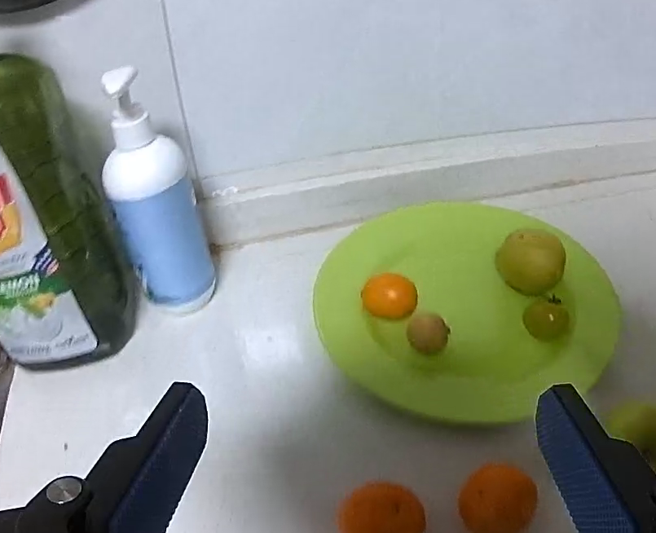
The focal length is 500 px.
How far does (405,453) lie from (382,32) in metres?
0.305

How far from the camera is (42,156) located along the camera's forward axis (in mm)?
253

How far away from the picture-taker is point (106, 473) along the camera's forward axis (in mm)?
80

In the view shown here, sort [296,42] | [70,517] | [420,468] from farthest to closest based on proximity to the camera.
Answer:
[296,42], [420,468], [70,517]

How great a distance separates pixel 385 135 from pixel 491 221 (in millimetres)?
118

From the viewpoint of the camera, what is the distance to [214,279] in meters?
0.383

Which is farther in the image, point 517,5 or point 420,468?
point 517,5

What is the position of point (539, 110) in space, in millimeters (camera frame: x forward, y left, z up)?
(433, -201, 150)

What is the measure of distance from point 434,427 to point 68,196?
0.264m

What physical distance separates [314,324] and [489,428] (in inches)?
5.19

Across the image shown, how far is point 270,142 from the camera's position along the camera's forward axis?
0.404m

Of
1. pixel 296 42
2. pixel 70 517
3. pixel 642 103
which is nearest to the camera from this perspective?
pixel 70 517

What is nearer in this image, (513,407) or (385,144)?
(513,407)

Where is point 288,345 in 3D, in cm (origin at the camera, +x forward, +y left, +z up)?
(34.7, 2.8, -5.5)

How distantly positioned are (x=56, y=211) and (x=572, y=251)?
372mm

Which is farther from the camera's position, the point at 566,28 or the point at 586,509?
the point at 566,28

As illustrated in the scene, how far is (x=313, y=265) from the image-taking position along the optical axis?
0.412 m

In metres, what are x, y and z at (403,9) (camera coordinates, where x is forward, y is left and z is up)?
(0.351, -0.056, 0.200)

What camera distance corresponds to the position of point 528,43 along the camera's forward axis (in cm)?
38.6

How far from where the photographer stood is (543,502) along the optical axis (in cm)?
23.7

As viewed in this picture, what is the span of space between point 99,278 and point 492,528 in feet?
0.936

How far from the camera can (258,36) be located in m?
0.345

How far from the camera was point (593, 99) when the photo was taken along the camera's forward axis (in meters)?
0.435
